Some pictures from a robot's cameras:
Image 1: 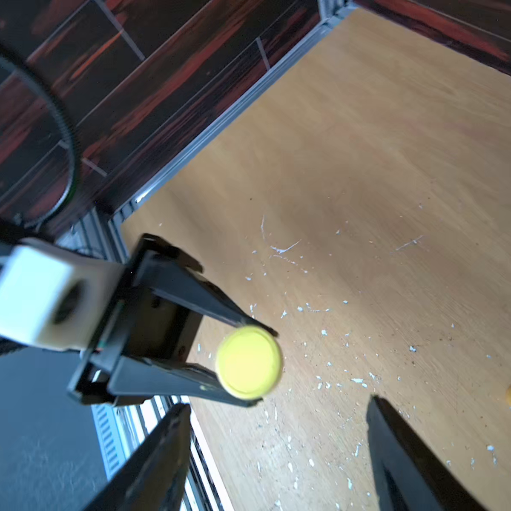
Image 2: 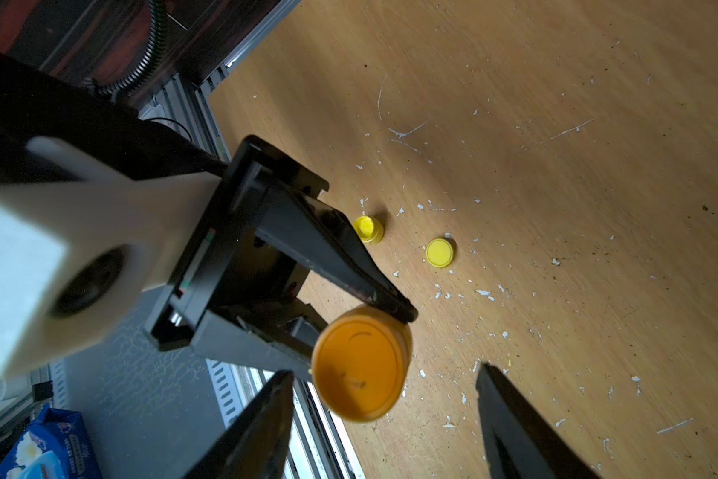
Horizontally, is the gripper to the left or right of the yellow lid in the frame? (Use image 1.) right
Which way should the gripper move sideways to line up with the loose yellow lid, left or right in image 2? right
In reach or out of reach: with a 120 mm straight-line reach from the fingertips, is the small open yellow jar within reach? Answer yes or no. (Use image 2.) No.
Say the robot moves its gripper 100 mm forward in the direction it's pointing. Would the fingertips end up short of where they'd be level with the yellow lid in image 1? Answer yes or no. No.
